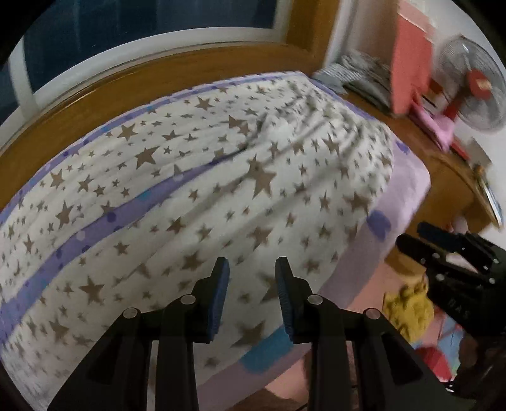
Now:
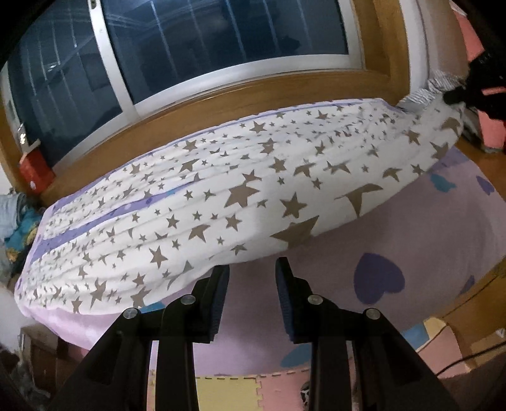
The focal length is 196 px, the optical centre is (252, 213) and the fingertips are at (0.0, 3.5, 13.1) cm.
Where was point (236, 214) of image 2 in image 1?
[272, 207]
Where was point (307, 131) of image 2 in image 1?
[259, 107]
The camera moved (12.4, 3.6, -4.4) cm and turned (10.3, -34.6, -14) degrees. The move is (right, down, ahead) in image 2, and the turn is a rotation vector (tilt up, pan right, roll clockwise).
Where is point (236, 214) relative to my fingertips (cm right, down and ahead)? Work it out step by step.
In image 1: (272, 207)
Lens distortion: small
Corrected for the turn = (272, 207) rotated by (-10.3, 34.6, 14) degrees = (415, 272)
Shift in x = 415 - 236 = 179 px
Pixels from centre = 415 - 252 = 163 px
Depth = (focal length * move right - pixels from centre * move ahead) / shift = (196 * 12.4 - 163 * (-4.4)) / 179 = (2430.4 - (-717.2)) / 179 = 3147.6 / 179 = 17.6 cm
Right of the camera = (x - centre x) * depth / focal length = (236 - 252) * 17.6 / 196 = -1.4 cm
Down from the camera = (y - centre y) * depth / focal length = (214 - 213) * 17.6 / 196 = 0.1 cm
Offset = (right, down, depth) - fingertips = (-1.4, 0.1, 17.6) - (0.0, 3.5, 13.1) = (-1.4, -3.4, 4.5) cm
Between the fingers? no
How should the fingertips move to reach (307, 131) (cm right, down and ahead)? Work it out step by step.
In image 1: (259, 107)
Lens distortion: noticeable, but triangulation still works here
Corrected for the turn = (259, 107) rotated by (-10.3, 34.6, 14) degrees = (419, 149)
Shift in x = 419 - 307 = 112 px
Pixels from centre = 419 - 252 = 167 px
Depth = (focal length * move right - pixels from centre * move ahead) / shift = (196 * 12.4 - 167 * (-4.4)) / 112 = (2430.4 - (-734.8)) / 112 = 3165.2 / 112 = 28.3 cm
Right of the camera: about 8.6 cm
Down from the camera: about -13.0 cm
Offset = (right, down, depth) - fingertips = (8.6, -13.0, 28.3) - (0.0, 3.5, 13.1) = (8.6, -16.5, 15.2) cm
Between the fingers? no
